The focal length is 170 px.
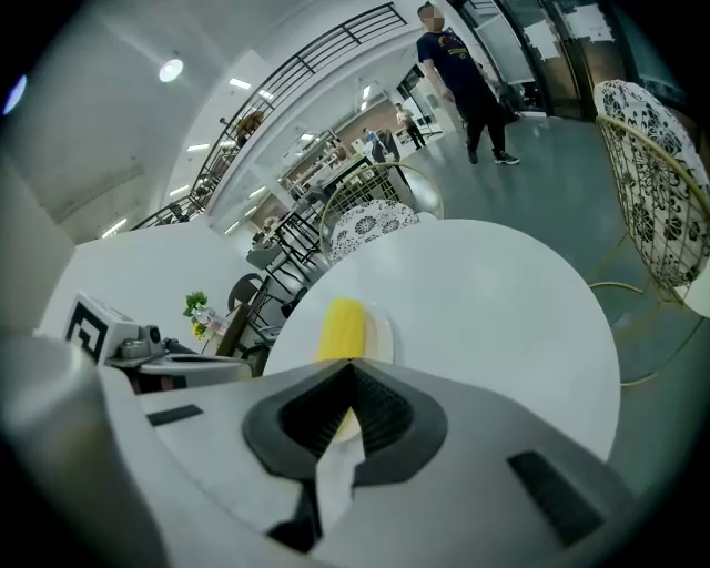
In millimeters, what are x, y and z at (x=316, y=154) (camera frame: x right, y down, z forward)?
(-1012, -3459, 3945)

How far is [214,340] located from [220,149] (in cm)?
552.2

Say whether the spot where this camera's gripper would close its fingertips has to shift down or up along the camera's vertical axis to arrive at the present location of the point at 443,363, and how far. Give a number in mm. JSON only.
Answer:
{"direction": "down", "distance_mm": 28}

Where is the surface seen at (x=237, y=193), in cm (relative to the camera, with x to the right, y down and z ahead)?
(-332.8, -250.1, 396.8)

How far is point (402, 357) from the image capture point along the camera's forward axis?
175 millimetres

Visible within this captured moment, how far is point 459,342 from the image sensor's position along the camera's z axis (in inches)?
5.70

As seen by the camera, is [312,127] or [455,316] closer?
[455,316]

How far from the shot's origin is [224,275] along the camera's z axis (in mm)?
2637

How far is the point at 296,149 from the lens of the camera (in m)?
3.664

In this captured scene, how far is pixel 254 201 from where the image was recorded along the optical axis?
14.006 ft

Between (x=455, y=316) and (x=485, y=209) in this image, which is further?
(x=485, y=209)

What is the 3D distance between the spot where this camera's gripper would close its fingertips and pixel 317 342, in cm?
18.7

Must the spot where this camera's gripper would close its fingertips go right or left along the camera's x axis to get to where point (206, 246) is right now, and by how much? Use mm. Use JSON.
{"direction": "left", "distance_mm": 2847}

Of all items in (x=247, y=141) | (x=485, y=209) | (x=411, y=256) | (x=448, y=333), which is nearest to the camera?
(x=448, y=333)

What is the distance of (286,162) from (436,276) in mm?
4754

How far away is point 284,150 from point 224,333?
16.314 ft

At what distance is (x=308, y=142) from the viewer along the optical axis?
393.3 centimetres

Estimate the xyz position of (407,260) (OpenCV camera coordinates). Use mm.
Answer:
(88, -33, 264)

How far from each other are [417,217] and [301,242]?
262.5 centimetres

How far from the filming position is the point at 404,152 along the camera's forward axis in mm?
3555

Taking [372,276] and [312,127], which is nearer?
[372,276]

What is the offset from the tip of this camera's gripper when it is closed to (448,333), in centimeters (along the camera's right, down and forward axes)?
(10.7, 0.3, 5.2)

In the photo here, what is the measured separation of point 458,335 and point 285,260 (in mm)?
2130

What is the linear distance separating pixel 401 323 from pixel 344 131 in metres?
6.387

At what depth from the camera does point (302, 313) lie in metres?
0.363

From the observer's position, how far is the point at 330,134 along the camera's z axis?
11.312 ft

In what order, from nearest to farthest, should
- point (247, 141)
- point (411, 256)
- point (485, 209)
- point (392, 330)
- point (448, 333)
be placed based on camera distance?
point (448, 333)
point (392, 330)
point (411, 256)
point (485, 209)
point (247, 141)
